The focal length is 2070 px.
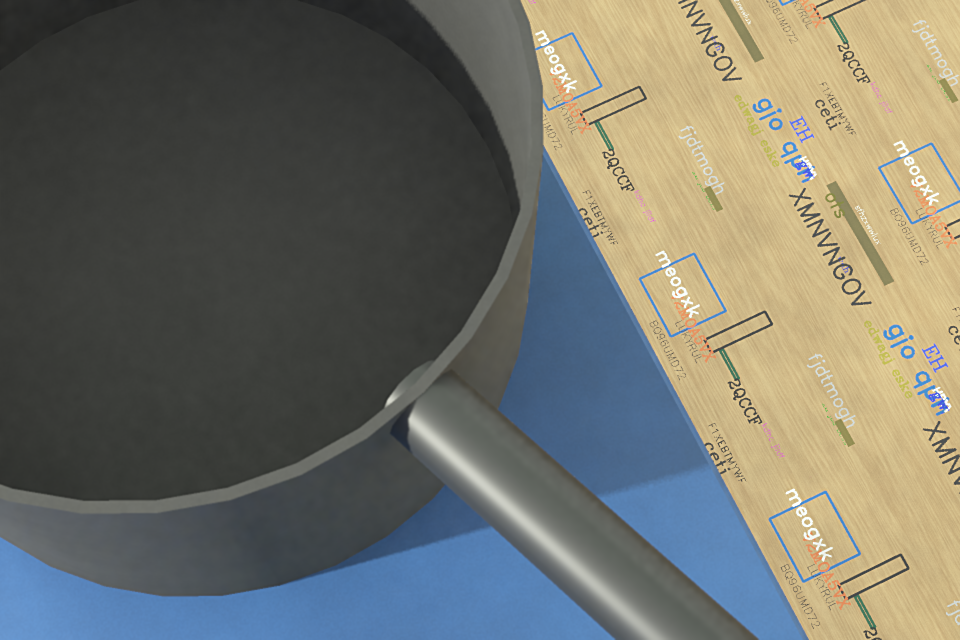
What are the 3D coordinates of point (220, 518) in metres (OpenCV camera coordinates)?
(-0.062, 0.048, 0.497)

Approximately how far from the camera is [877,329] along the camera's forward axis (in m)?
1.28

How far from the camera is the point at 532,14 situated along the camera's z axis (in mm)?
1356

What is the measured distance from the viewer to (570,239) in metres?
0.62

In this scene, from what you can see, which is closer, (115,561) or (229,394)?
(115,561)

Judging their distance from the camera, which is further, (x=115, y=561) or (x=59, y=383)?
(x=59, y=383)

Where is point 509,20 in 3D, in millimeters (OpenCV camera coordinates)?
(8, -76, 528)

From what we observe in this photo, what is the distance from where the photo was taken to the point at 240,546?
1.741 feet

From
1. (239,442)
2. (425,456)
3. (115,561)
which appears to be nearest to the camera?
(425,456)

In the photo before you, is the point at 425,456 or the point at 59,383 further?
the point at 59,383

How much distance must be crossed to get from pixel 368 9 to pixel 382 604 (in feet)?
0.59

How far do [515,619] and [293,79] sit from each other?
18.0cm

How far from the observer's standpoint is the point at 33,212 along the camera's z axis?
0.62m

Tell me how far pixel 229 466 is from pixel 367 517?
5.8 cm

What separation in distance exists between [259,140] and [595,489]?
148 millimetres

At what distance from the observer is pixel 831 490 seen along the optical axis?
4.104 feet

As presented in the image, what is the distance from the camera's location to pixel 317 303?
61.3 cm

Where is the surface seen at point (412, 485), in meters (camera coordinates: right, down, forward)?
(-0.018, 0.045, 0.563)

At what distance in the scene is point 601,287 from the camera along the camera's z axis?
24.32 inches

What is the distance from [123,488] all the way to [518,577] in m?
0.12

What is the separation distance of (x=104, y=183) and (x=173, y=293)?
0.138 ft

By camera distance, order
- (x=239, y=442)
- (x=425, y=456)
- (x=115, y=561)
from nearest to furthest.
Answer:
(x=425, y=456)
(x=115, y=561)
(x=239, y=442)

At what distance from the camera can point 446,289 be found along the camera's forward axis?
2.015 feet
